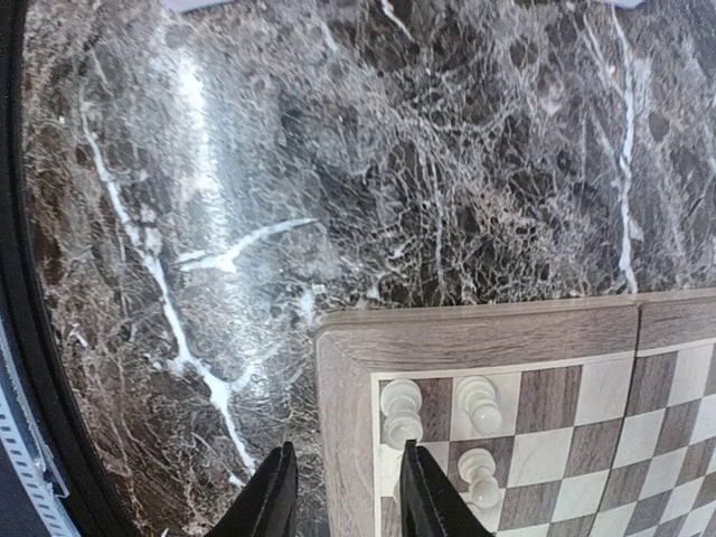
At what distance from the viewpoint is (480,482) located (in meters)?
0.142

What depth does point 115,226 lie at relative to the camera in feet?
0.583

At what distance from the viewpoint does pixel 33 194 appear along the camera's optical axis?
0.594 feet

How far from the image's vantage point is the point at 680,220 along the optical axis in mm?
151

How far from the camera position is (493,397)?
0.137 metres

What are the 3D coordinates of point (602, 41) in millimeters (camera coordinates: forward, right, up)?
(144, 132, 118)

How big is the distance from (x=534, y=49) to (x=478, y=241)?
0.100 metres

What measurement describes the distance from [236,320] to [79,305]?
103 mm

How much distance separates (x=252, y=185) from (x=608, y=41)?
19.8 cm

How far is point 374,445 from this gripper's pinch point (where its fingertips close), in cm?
6.5

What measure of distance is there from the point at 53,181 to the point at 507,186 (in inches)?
9.79

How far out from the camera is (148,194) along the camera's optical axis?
0.571ft

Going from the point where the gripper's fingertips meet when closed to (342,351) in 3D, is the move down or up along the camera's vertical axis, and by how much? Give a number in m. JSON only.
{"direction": "up", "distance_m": 0.019}

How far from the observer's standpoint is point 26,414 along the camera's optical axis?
0.199 metres

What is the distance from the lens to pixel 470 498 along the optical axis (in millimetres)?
149

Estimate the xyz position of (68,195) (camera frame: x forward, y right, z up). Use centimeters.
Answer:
(17.8, -16.1, 4.3)

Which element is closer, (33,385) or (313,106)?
(313,106)

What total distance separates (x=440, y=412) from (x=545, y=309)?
62 mm

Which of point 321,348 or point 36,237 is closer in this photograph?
point 321,348

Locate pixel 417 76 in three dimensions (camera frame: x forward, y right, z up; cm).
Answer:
(15.7, 3.2, 8.7)

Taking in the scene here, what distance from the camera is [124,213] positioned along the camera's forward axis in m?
0.176

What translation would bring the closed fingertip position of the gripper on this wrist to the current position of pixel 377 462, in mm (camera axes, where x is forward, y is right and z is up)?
(60, 13, -33)

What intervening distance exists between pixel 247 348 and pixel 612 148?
8.08 inches

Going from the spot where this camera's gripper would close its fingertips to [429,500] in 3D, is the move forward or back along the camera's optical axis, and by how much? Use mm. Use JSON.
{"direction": "back", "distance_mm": 24}
